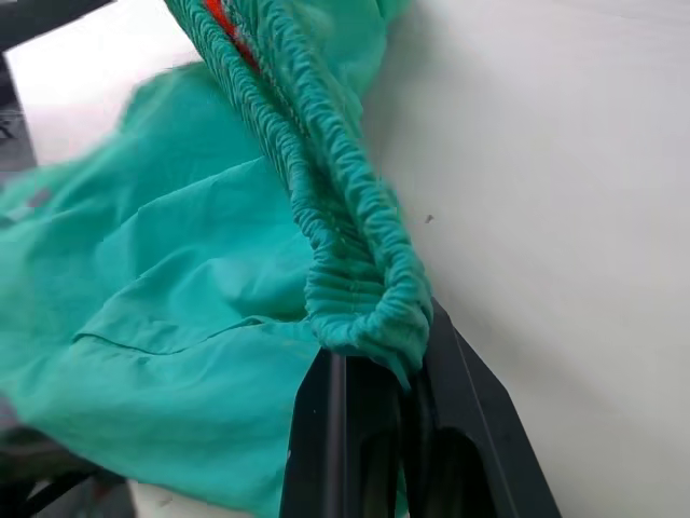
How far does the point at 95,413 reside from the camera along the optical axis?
0.430ft

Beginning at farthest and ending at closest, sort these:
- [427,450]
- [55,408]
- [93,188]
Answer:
[93,188], [55,408], [427,450]

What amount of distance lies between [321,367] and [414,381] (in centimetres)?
1.4

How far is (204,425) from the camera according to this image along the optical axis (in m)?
0.121

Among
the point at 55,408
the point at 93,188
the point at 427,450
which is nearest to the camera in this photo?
the point at 427,450

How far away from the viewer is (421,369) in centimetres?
6.5

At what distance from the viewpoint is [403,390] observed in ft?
0.212

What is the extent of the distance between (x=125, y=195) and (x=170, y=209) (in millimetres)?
35

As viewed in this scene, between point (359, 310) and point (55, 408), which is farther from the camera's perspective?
point (55, 408)

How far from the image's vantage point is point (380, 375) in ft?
0.209

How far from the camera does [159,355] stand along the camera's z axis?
0.452 feet

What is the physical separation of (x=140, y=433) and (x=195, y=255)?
0.066 metres

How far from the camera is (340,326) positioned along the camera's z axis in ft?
0.214

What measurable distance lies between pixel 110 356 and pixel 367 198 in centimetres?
11.7

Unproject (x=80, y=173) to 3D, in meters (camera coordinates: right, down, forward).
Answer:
(-0.124, -0.041, 0.200)

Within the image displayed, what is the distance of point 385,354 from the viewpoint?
0.063 metres

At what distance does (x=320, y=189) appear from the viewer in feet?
0.260

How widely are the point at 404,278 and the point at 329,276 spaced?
13 millimetres

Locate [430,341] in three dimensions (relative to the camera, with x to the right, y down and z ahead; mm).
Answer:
(14, 13, 67)

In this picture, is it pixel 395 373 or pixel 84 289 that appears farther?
pixel 84 289

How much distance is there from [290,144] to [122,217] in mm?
135

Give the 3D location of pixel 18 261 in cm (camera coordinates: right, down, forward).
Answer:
(-13.8, 0.1, 17.9)

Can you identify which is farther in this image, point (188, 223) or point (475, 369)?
point (188, 223)
